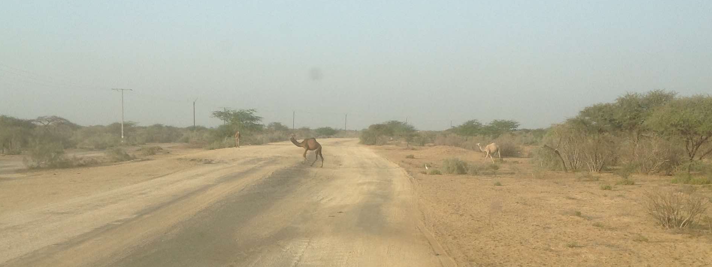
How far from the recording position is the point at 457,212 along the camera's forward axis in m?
12.0

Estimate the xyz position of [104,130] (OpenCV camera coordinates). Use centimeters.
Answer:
(-3271, -37, 6615)

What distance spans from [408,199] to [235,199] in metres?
4.68

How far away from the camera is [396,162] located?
94.1 ft

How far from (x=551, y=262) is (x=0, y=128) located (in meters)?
35.6

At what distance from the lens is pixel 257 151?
111 feet

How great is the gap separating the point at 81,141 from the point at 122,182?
35198mm

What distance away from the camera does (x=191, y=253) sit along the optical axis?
713 centimetres

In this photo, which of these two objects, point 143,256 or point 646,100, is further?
point 646,100

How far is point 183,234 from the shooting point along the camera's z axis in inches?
324

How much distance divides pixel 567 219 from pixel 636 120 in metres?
15.0

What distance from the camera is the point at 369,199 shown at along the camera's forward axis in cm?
1358

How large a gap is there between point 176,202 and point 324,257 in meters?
5.26

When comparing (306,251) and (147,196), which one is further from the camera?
(147,196)

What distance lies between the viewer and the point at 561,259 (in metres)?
7.79

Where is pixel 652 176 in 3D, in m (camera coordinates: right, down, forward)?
(10.73, 1.58, 19.97)

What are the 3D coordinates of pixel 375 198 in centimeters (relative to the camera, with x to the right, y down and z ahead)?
(50, 171, 1391)

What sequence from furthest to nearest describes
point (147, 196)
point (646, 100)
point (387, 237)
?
1. point (646, 100)
2. point (147, 196)
3. point (387, 237)

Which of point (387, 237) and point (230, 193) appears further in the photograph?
point (230, 193)

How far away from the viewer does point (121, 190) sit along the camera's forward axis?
13043 millimetres

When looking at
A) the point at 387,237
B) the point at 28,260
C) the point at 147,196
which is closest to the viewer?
the point at 28,260

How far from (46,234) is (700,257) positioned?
9570mm

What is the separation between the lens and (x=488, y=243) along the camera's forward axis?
29.0ft
